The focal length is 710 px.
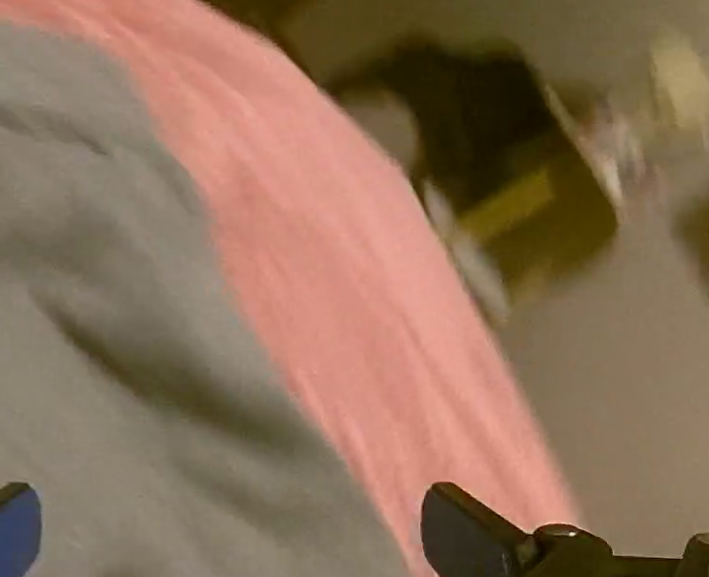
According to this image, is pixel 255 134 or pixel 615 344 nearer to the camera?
pixel 255 134

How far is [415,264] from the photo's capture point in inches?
24.26

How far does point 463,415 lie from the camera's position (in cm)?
52.6

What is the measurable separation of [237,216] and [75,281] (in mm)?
187

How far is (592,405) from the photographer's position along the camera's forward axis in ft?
6.170

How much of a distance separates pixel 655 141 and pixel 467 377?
1332 millimetres

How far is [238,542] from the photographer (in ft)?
0.766

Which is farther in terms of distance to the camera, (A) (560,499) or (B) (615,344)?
(B) (615,344)

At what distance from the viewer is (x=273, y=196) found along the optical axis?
1.514ft

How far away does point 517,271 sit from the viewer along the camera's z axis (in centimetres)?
197.7

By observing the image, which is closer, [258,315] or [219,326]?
[219,326]

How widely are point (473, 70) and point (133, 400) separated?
1.875 m

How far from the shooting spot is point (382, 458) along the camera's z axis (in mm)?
391

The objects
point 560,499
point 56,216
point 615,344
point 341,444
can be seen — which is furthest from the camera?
point 615,344

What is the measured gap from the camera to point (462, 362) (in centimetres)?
58.4

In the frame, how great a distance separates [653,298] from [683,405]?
11.71 inches

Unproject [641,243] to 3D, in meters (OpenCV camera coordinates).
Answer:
(0.806, -0.131, 1.893)

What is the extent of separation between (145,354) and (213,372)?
28 mm

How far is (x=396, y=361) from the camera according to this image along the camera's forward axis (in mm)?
477

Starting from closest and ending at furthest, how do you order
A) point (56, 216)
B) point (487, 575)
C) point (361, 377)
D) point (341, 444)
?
point (487, 575) → point (56, 216) → point (341, 444) → point (361, 377)

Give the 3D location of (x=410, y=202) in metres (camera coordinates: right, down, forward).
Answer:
(0.057, -0.086, 0.718)

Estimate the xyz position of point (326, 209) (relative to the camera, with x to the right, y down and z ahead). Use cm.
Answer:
(-2.0, -5.7, 52.0)

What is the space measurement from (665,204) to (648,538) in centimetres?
89.8
